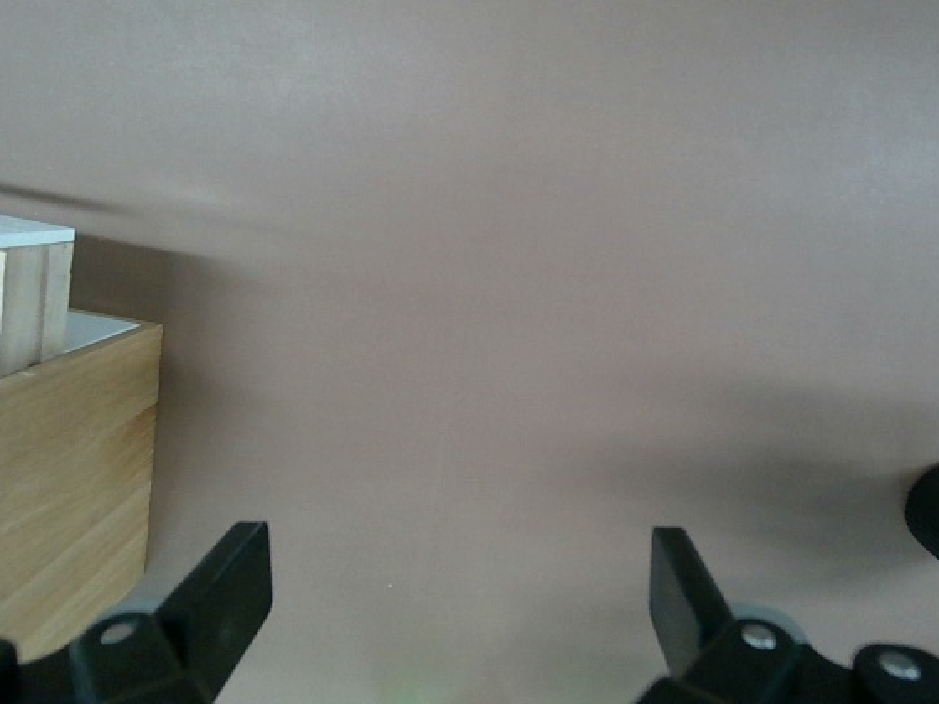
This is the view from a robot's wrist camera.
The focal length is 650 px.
in-plane offset from the gripper's centerline to the drawer at x=19, y=302 (centimetres; positive means left and up): [29.9, 3.2]
the drawer at x=19, y=302 along-axis offset from the gripper tips (centimetres): 25.4
forward TCP travel left to the casing at x=62, y=471 (centimetres): 29.6
